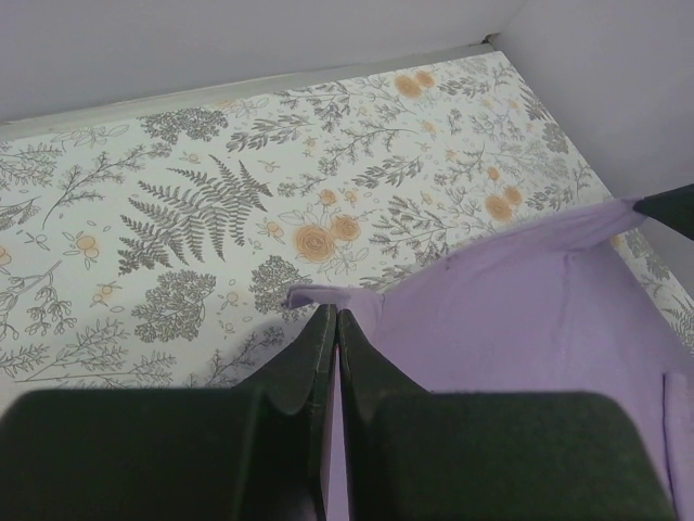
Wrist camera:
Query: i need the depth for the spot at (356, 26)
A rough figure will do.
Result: ~510 millimeters
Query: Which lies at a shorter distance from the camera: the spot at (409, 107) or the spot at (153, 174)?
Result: the spot at (153, 174)
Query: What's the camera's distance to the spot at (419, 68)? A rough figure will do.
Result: ~596 millimeters
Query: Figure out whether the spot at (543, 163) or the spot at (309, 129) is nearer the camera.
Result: the spot at (309, 129)
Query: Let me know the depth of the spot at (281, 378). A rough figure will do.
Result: ~83 millimeters
